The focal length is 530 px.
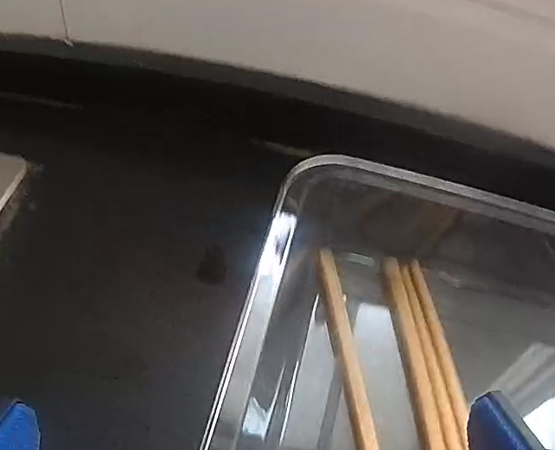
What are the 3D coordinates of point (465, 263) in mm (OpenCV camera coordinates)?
(95, 18, 257)

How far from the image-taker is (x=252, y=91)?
28.6 centimetres

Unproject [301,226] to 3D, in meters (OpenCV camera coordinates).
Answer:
(0.010, 0.001, 0.230)

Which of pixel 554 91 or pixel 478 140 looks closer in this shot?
pixel 554 91

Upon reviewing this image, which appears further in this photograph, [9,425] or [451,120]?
[451,120]

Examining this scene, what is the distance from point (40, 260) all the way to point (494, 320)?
23.1cm

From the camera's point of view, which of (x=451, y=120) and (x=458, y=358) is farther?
(x=451, y=120)

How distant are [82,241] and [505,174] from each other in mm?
233

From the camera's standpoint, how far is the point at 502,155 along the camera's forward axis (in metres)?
0.274

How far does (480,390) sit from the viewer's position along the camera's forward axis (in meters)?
0.225

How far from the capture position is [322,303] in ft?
0.800

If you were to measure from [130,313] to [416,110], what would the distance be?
184 millimetres

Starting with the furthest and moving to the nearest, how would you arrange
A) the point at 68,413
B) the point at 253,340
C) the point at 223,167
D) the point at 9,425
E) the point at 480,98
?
the point at 223,167, the point at 480,98, the point at 68,413, the point at 253,340, the point at 9,425

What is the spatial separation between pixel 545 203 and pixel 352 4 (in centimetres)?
16.0

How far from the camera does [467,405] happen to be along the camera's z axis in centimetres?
22.0

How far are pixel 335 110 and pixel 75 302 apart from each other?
167mm

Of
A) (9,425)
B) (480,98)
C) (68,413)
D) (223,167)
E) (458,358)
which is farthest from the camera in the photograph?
(223,167)

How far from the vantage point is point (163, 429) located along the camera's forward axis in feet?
0.678

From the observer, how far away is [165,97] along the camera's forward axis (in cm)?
30.1

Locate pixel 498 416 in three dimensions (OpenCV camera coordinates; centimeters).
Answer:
(4.5, 3.8, 9.6)

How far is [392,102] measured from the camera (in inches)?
11.18

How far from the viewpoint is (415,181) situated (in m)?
0.243

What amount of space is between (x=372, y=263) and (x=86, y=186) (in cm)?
15.9
